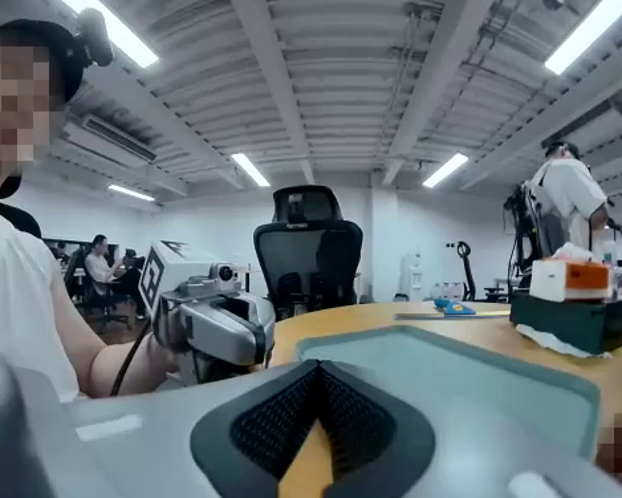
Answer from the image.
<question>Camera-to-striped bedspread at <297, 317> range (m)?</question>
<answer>Not visible.</answer>
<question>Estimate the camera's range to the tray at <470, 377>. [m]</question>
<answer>0.17</answer>
